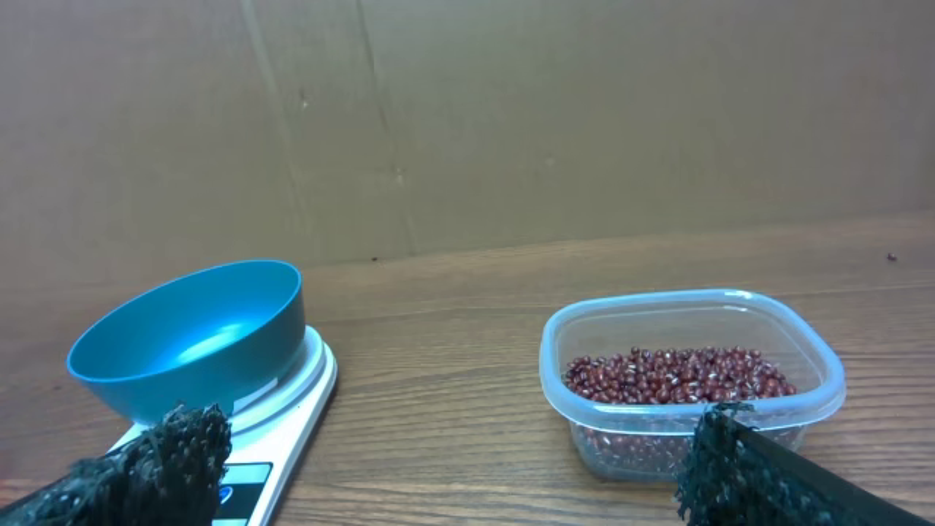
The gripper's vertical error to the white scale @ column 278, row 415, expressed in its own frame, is 18.3 centimeters down.
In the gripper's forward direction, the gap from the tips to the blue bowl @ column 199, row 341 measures 28.6 centimeters.
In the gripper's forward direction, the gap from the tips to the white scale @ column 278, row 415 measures 20.3 centimeters.
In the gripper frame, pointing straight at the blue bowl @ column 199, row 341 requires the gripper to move down.
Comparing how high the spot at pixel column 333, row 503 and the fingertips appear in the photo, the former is lower.
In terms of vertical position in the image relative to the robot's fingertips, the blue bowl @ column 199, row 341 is further up.
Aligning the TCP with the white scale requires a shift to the left.
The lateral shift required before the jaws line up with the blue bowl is 24.2 centimeters left.
